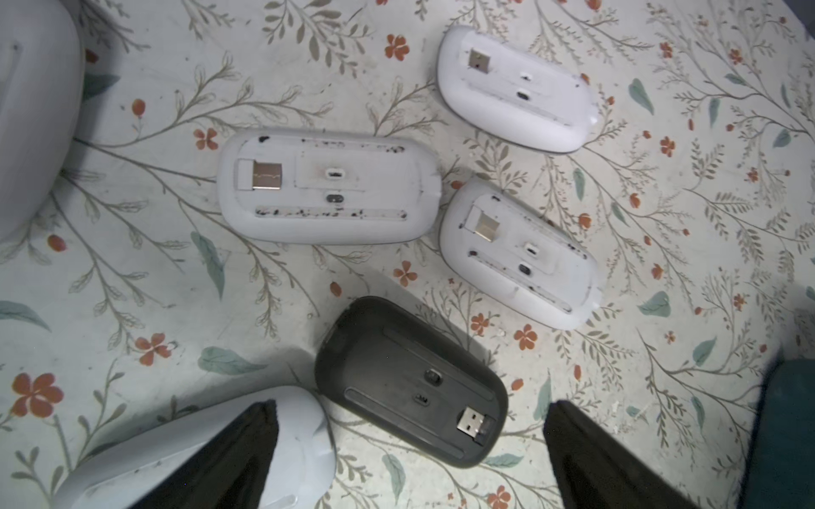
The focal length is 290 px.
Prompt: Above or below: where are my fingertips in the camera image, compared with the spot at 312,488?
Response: Above.

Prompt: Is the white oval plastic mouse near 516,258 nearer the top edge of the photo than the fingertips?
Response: Yes.

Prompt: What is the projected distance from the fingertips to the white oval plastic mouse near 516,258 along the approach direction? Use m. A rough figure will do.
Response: 0.09 m.

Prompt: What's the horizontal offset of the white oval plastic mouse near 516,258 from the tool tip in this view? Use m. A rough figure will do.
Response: 0.06 m right.

